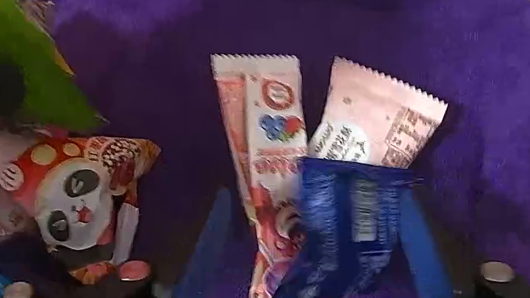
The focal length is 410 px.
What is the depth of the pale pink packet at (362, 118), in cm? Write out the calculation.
True span: about 4.7 cm
Edge pixels: (325, 107), (429, 138)
Apparent span = sqrt((429 - 325)^2 + (138 - 107)^2) = 109 px
Distance = focal length * true span / apparent span = 410 * 4.7 / 109 = 17.7 cm
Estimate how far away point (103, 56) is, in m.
0.22
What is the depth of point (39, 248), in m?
0.13
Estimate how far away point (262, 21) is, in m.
0.22
